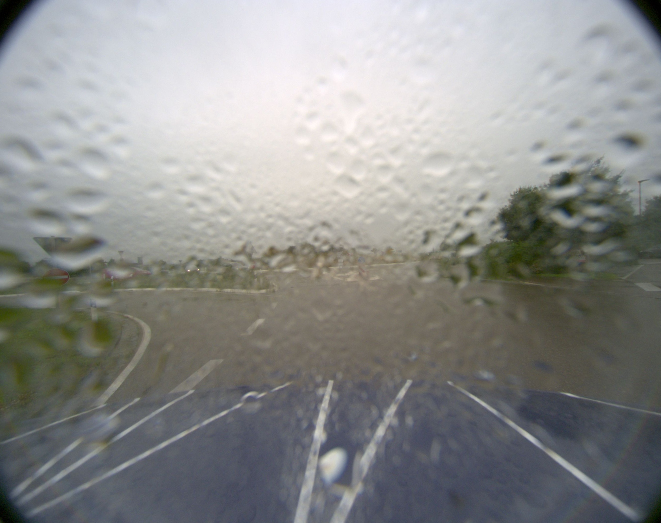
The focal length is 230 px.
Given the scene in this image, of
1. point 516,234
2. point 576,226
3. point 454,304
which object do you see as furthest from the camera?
point 516,234

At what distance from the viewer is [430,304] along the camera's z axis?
8018 mm

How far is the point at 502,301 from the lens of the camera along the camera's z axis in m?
7.90

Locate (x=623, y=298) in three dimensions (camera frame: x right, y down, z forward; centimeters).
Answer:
(945, 112, 753)

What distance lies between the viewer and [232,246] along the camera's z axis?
15.2m

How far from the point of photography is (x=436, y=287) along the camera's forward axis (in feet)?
39.6

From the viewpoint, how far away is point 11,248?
7016 millimetres

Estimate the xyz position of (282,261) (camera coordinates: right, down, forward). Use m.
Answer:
(-8.12, -0.42, 38.53)

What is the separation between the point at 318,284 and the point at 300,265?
60.9 feet

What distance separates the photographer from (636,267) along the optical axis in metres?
15.2

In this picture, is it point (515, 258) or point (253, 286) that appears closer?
point (253, 286)

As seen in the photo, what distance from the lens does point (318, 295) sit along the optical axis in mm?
11738

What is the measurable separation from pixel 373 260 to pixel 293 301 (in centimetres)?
2859

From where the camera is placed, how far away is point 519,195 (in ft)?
64.0

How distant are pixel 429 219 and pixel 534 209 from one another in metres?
9.77

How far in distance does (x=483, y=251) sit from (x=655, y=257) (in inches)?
694

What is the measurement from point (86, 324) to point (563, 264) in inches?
931

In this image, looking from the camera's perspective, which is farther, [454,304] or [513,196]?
[513,196]

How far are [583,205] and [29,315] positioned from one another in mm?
28703

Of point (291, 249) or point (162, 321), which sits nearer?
point (162, 321)

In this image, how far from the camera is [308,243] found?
53740mm

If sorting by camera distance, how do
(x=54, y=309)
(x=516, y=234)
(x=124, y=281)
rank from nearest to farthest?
(x=54, y=309)
(x=516, y=234)
(x=124, y=281)

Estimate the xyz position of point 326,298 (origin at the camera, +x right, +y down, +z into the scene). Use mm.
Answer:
(-263, 1571, 10619)
